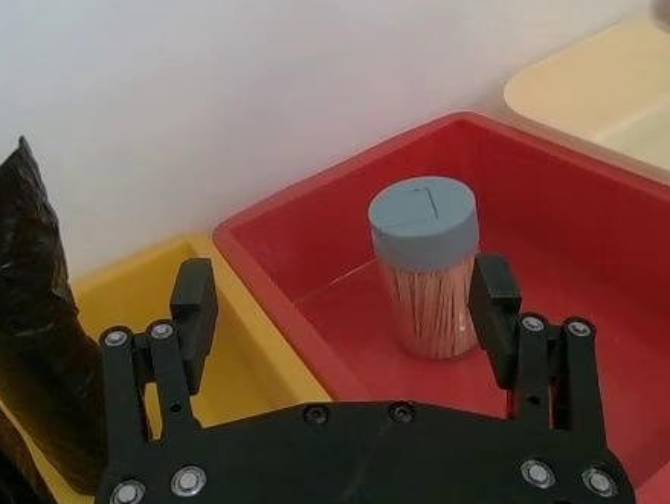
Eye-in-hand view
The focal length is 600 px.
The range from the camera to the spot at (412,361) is 32.8 cm.
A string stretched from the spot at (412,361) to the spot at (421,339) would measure 1.6 cm.
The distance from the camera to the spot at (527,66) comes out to 43.5 cm.
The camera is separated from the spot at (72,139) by 30.6 cm.
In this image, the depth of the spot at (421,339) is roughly 31.9 cm.
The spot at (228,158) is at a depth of 35.1 cm.
